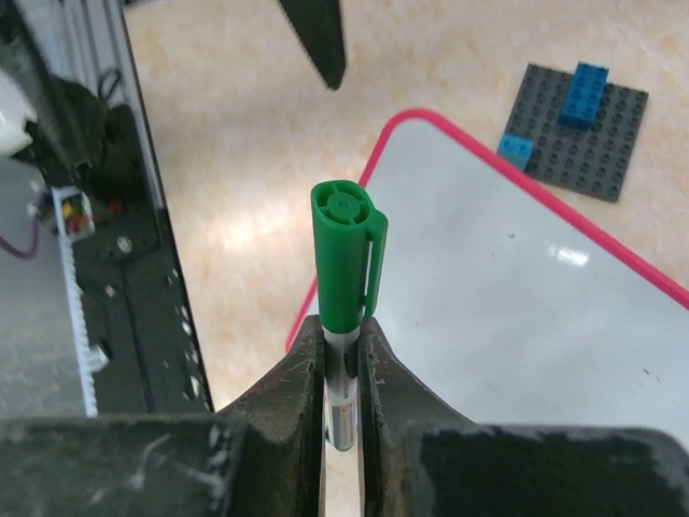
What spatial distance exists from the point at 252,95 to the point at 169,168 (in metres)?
0.131

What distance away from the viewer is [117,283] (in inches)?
20.44

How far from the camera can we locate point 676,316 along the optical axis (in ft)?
0.724

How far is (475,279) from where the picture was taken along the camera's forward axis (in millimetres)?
281

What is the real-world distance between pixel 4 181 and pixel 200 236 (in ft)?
0.896

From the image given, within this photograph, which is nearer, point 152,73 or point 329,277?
point 329,277

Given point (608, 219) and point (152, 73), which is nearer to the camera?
point (608, 219)

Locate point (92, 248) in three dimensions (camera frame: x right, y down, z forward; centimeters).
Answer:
(-28.6, -1.2, 53.3)

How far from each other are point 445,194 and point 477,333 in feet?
0.306

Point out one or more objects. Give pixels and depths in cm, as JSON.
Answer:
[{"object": "green-capped marker", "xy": [346, 253], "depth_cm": 9.2}]

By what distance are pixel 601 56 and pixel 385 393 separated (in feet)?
1.832

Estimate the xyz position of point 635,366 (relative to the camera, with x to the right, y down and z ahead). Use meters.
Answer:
(0.156, 0.058, 0.243)

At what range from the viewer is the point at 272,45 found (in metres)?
0.574

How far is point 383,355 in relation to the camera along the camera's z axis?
0.338 ft

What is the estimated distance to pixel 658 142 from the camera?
1.534 ft

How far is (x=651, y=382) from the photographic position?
241mm

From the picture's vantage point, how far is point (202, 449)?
3.2 cm

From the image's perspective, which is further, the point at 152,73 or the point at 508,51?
the point at 152,73
